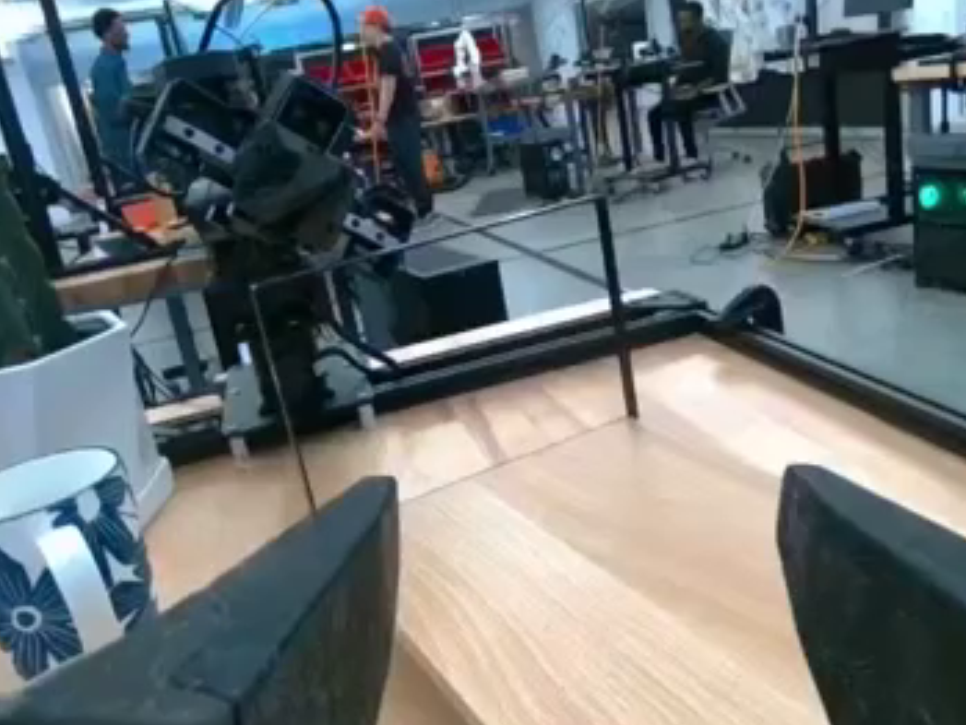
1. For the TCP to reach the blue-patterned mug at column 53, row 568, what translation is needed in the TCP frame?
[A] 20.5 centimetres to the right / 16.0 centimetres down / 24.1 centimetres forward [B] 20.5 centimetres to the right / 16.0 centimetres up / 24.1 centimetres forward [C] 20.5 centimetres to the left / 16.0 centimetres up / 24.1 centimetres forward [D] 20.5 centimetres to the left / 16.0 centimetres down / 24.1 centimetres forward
D
